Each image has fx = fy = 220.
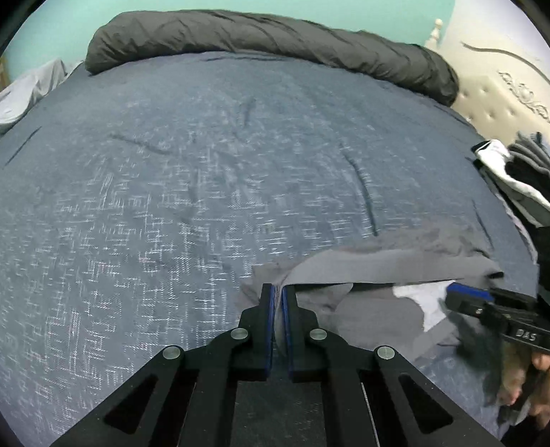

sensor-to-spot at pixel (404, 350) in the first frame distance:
13.4 centimeters
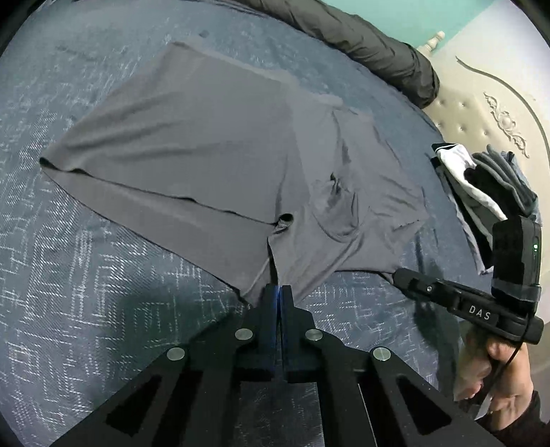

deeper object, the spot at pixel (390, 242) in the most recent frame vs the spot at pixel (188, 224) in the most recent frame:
the spot at pixel (390, 242) in the most recent frame
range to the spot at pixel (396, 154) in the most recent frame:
34.6 centimeters
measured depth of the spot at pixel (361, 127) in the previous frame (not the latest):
36.3 centimeters
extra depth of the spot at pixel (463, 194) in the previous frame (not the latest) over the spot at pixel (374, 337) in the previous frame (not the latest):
17.8 centimeters
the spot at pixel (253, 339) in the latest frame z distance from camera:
6.8 centimeters
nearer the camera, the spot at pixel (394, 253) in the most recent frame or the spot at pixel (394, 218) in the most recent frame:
the spot at pixel (394, 253) in the most recent frame
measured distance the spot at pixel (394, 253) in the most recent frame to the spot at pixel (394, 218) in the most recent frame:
5.4 centimeters
